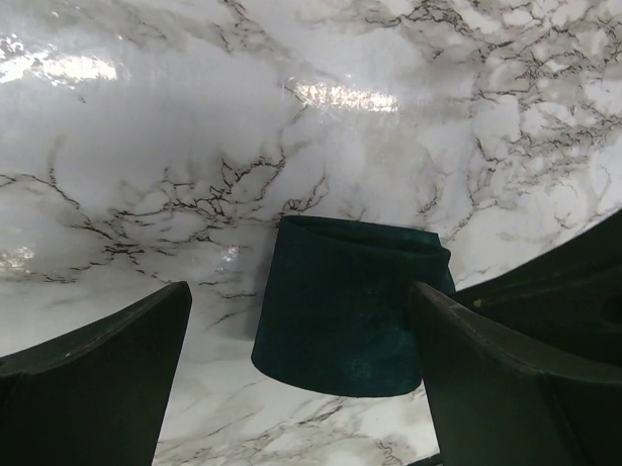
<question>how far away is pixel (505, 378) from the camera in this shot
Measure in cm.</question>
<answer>7.4 cm.</answer>
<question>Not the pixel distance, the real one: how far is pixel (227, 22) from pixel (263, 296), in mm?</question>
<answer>127 mm.</answer>
